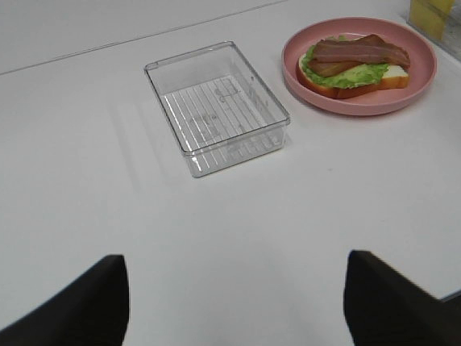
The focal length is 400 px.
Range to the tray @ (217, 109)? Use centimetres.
about 55.2 cm
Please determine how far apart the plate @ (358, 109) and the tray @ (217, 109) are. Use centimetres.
about 18.7 cm
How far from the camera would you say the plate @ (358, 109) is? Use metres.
about 0.504 m
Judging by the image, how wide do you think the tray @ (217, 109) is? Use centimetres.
about 13.6 cm
